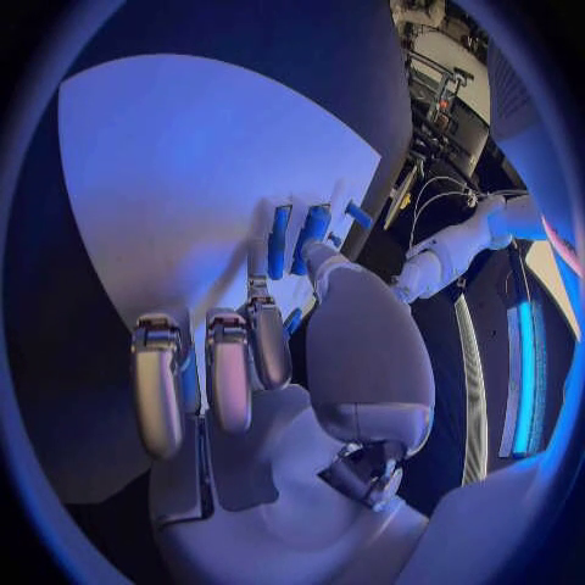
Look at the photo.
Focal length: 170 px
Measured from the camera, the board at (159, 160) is 1.9 in away.
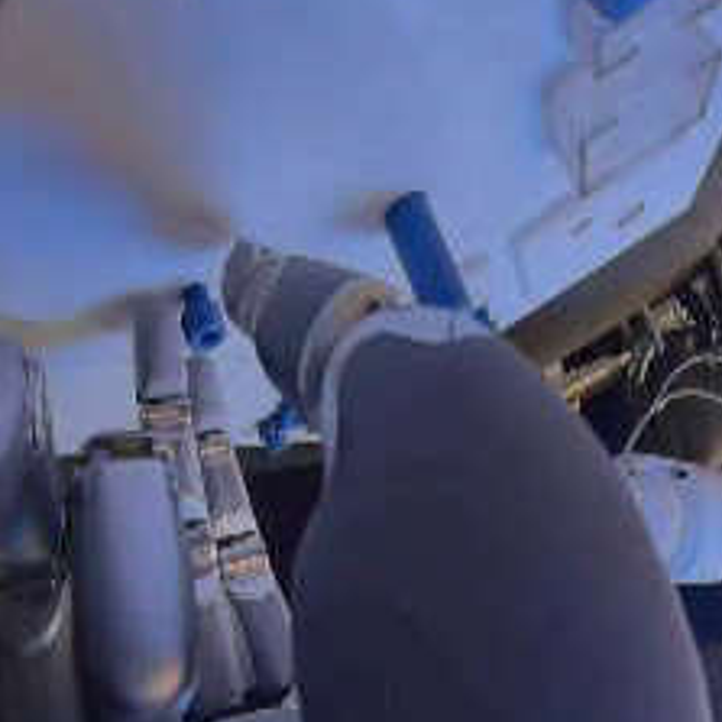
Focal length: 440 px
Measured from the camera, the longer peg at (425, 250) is 5.4 in away.
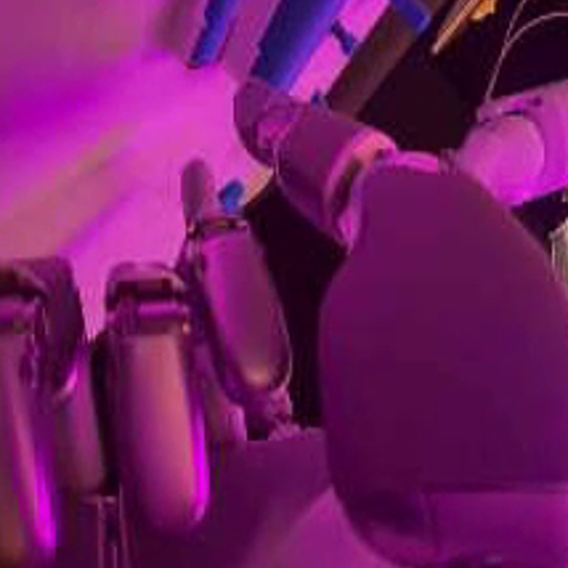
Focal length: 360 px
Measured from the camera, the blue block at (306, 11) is 4.8 in away.
